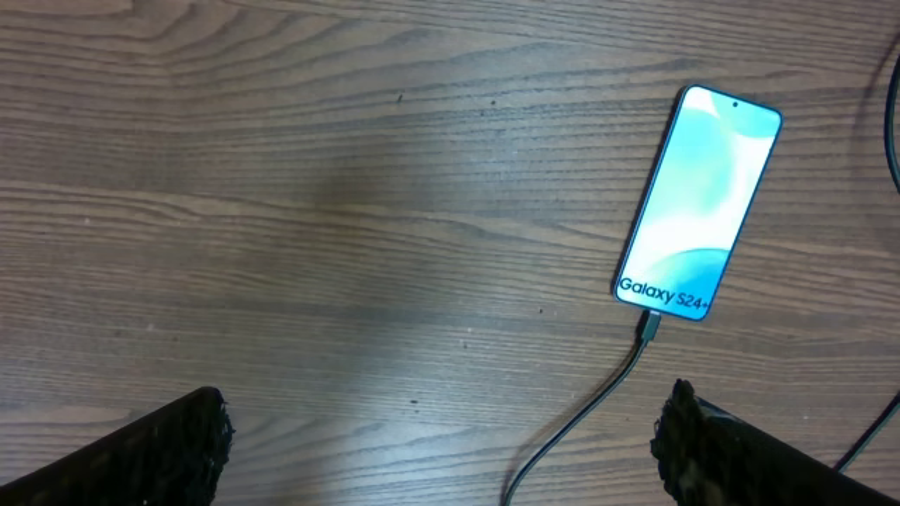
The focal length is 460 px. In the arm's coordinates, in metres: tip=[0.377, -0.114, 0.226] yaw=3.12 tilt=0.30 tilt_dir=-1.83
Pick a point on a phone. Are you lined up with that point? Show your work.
Phone: at (723, 131)
Spot straight below the gripper: (425, 246)
Error right in the picture: about 0.204 m
Error up in the picture: about 0.083 m
Picture right, in the arm's axes = (cos(yaw), sin(yaw)) = (cos(3.12), sin(3.12)) = (-1.000, 0.022)
Picture up, in the arm's axes = (-sin(yaw), cos(yaw)) = (-0.022, -1.000)
Move = error right * picture right + error up * picture up = 0.204 * (-1.000, 0.022) + 0.083 * (-0.022, -1.000) = (-0.206, -0.079) m
Target = tip + move = (0.377, -0.114) + (-0.206, -0.079) = (0.171, -0.193) m
Distance to move = sqrt((-0.206)^2 + (-0.079)^2) = 0.221 m
Lined up (within 0.02 m)? 0.221 >= 0.02, so no
